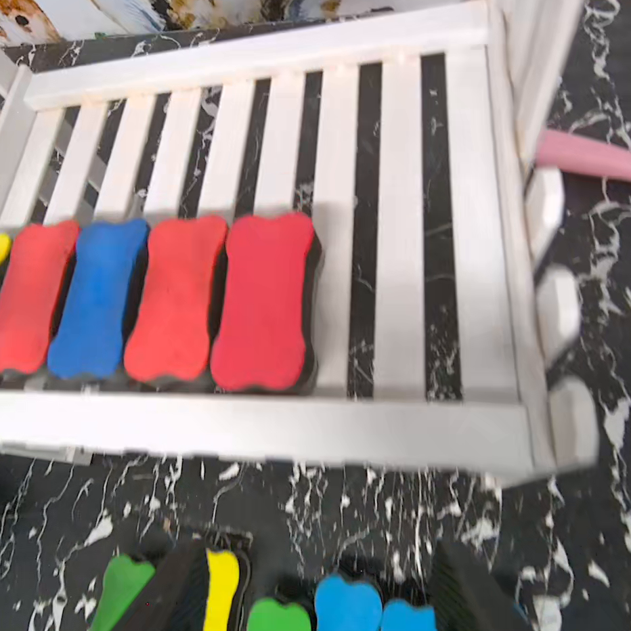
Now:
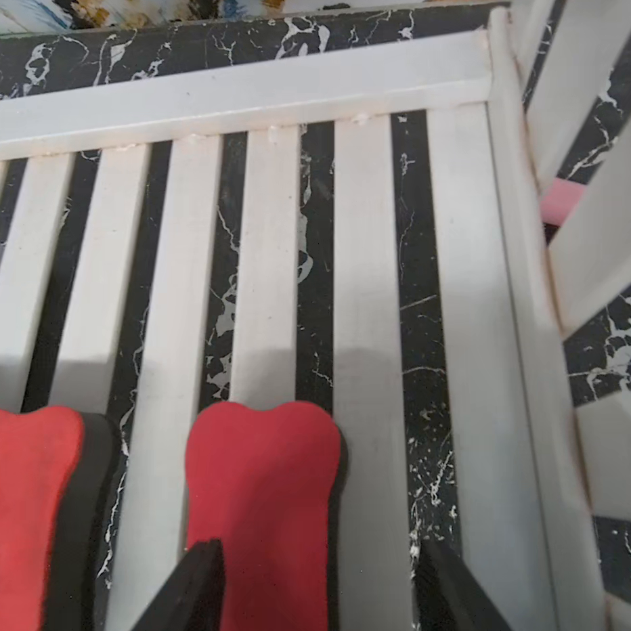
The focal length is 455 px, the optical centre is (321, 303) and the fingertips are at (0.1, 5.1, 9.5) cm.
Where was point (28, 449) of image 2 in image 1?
[195, 237]
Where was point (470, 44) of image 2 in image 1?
[476, 7]
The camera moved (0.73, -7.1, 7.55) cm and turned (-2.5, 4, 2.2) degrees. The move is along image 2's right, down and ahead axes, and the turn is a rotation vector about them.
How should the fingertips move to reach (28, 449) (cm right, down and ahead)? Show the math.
Match in image 1: (195, 237)
Lens distortion: small
Corrected for the turn = (195, 237) rotated by (2.5, -4, -2.2) degrees = (156, 221)
Disparity in y = 221 − 449 = -228 px
Pixels from centre = 221 − 303 = -82 px
Depth = (focal length × move down − pixels from centre × move ahead) ÷ disparity = (455 × (-7.1) − (-82) × 7.55) ÷ (-228) = (-3230.5 − (-619.1)) ÷ (-228) = -2611.4 ÷ (-228) = 11.5 cm
Right of the camera ≈ -7.4 cm
Down from the camera ≈ 3.4 cm
Offset = (right, down, depth) − fingertips = (-7.4, 3.4, 11.5) − (0.1, 5.1, 9.5) = (-7.5, -1.7, 2.0) cm
If I closed now, would that point be between the fingertips? no
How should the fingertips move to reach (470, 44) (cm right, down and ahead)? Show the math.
Match in image 1: (476, 7)
Lens distortion: small, but non-square pixels can throw off triangulation
Estimated depth ≈ 15.2 cm
Right of the camera ≈ 5.0 cm
Down from the camera ≈ -8.1 cm
Offset = (right, down, depth) − fingertips = (5.0, -8.1, 15.2) − (0.1, 5.1, 9.5) = (4.9, -13.2, 5.7) cm
If I closed now, would that point be between the fingertips? no
